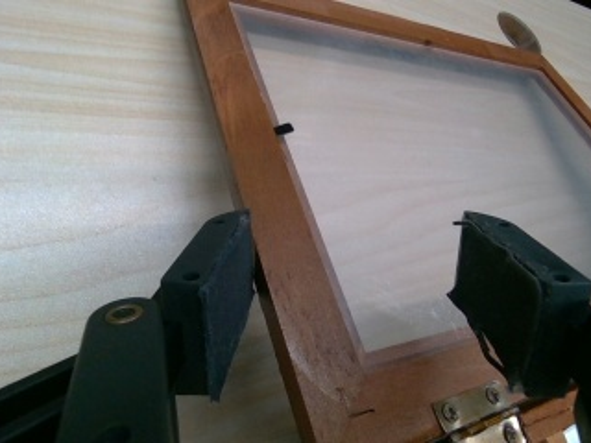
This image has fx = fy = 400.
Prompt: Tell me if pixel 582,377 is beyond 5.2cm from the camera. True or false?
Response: true

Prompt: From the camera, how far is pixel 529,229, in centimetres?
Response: approximately 21.7cm

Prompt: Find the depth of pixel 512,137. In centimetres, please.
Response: approximately 25.1cm

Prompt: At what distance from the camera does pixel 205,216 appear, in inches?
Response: approximately 5.7in

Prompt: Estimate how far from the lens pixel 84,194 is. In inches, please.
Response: approximately 5.2in

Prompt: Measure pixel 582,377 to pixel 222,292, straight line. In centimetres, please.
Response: approximately 6.5cm

